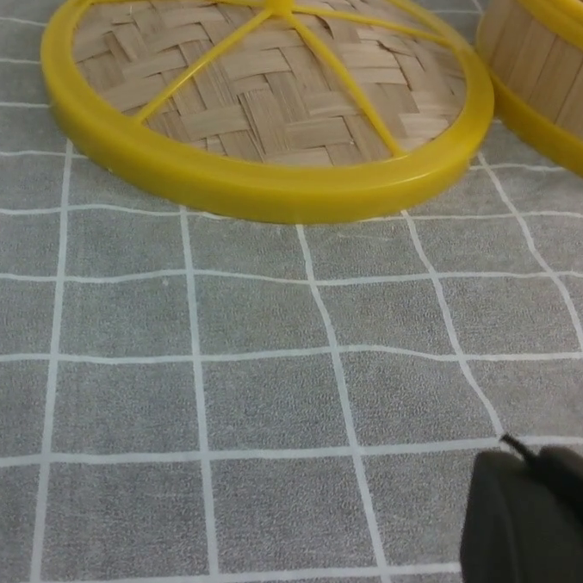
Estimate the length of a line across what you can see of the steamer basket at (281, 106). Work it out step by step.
Real size ≈ 20.0 cm
Edges: (52, 107), (493, 107)
Size in the image = 493 - 52 = 441 px
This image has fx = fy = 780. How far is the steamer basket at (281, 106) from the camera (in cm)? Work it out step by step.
Distance = focal length * real size / size in the image = 780 * 20.0 / 441 = 35.4 cm
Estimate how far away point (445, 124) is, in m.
0.345
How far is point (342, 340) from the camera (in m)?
0.271
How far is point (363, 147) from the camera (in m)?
0.323
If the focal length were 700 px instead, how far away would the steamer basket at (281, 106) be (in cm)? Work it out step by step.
Distance = focal length * real size / size in the image = 700 * 20.0 / 441 = 31.7 cm
